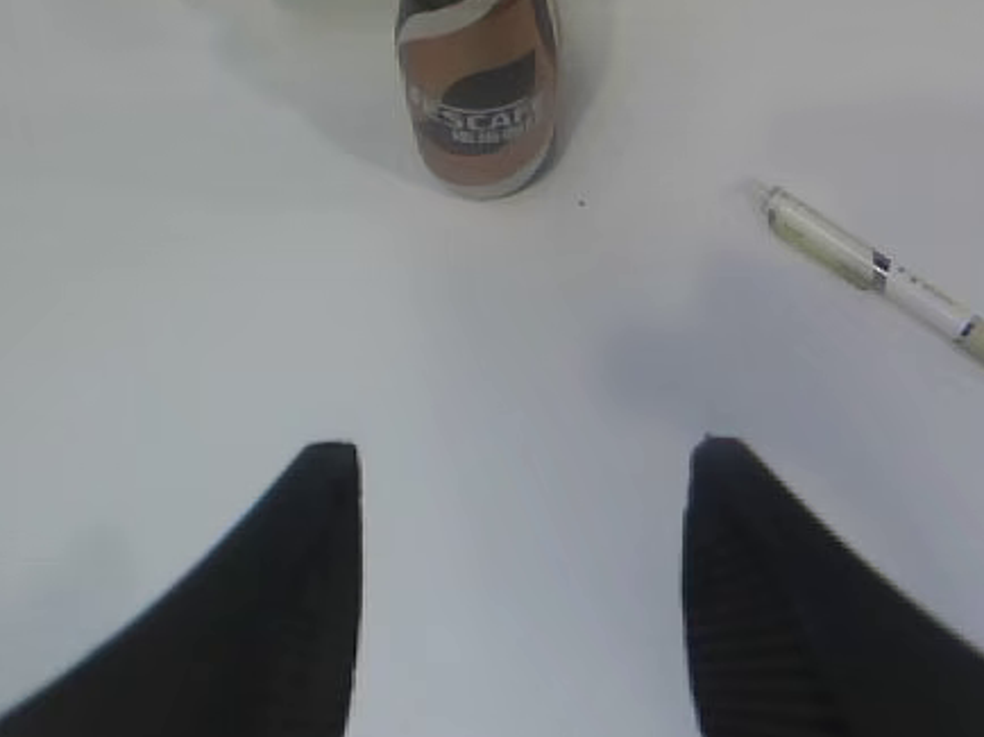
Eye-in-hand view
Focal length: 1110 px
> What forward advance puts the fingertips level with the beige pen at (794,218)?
around 11.2 inches
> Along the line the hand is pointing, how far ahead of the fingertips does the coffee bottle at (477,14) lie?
around 9.3 inches
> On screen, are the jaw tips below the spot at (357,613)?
no
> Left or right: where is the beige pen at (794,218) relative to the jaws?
right
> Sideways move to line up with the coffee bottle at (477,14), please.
left 0.4 inches
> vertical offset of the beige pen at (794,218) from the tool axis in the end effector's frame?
down 2.8 inches
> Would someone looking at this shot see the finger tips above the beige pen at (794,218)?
no
